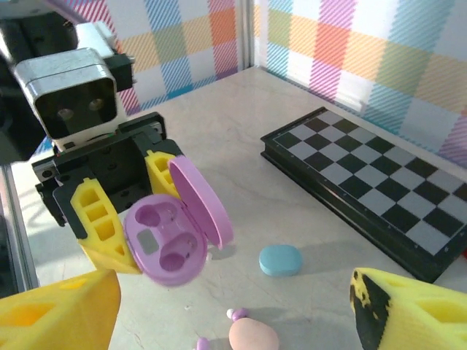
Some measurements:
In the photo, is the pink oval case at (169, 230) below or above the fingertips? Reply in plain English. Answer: The pink oval case at (169, 230) appears above the fingertips in the photo.
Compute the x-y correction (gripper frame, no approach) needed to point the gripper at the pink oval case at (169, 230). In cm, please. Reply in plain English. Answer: Move the gripper 3.7 centimeters left and 2.8 centimeters down.
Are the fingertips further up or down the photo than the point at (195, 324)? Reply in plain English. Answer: In the photo, the fingertips appear further up.
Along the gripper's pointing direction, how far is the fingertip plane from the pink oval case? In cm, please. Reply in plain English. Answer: That'd be 6.6 centimeters.
